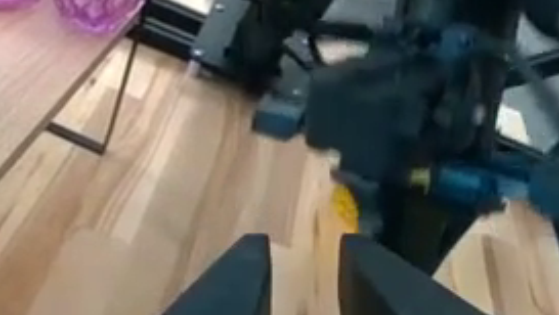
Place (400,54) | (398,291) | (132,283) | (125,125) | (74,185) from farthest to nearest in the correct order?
1. (125,125)
2. (74,185)
3. (132,283)
4. (400,54)
5. (398,291)

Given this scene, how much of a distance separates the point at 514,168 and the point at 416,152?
1.72 inches

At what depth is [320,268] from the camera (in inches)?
21.36

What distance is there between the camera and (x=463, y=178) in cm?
29.3

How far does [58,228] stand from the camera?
472mm

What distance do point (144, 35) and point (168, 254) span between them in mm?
280

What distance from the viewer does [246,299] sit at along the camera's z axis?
0.079m

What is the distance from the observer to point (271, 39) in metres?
0.669

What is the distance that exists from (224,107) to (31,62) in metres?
0.301

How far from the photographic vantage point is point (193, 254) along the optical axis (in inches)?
19.80

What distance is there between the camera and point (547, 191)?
26.8cm

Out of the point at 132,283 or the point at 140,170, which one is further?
the point at 140,170

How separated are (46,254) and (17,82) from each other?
150 millimetres

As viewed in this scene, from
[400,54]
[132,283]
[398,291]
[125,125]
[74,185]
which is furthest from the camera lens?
[125,125]

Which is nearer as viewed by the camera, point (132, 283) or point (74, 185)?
point (132, 283)

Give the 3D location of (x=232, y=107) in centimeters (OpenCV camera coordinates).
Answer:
(-4.8, -5.0, 66.0)

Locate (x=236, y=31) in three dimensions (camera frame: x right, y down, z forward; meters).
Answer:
(-0.046, -0.132, 0.693)

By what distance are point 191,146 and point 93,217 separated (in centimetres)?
13.1

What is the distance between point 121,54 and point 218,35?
107 mm

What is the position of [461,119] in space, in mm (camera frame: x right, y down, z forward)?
(77, -16, 285)

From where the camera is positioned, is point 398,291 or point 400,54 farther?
point 400,54

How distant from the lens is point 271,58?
0.685 m

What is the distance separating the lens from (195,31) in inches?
27.81
